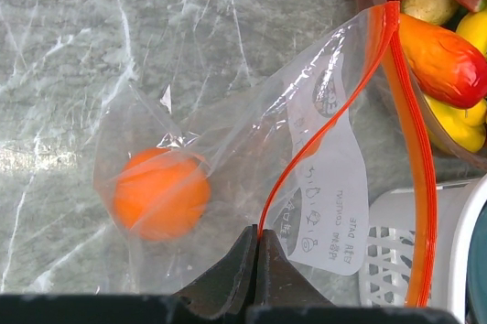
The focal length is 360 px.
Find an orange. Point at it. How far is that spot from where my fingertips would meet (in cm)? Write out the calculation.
Where the fingertips would meet: at (261, 236), depth ≈ 14.9 cm
Orange: at (162, 191), depth ≈ 29.1 cm
Ahead = object depth - fingertip depth = 29.1 - 14.9 = 14.2 cm
Right of the fingertips ≈ -8.6 cm
Down from the fingertips ≈ -1.9 cm
Distance = sqrt(ahead^2 + right^2 + down^2) = sqrt(14.2^2 + (-8.6)^2 + (-1.9)^2) = 16.7 cm
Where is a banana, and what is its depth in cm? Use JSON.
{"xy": [480, 27], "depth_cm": 35.0}
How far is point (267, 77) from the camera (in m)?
0.38
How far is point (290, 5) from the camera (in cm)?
39.0
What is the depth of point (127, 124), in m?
0.32
